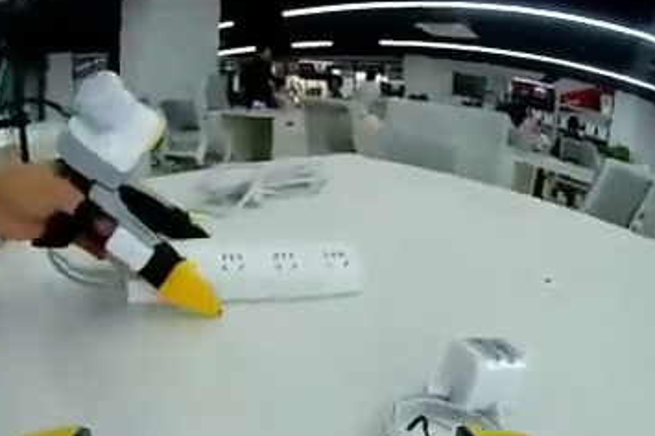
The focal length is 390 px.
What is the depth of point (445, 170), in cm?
111.9
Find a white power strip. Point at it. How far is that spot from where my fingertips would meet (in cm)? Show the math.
Where the fingertips would meet: pixel (306, 425), depth ≈ 12.8 cm
White power strip: pixel (248, 272), depth ≈ 32.0 cm
Forward = object depth − fingertip depth = 32.0 − 12.8 = 19.2 cm
Right of the fingertips ≈ -3.3 cm
Down from the fingertips ≈ -5.0 cm
Distance = √(forward² + right² + down²) = √(19.2² + (-3.3)² + (-5.0)²) = 20.1 cm
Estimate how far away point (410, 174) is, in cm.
89.4
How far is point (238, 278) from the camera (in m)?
0.317
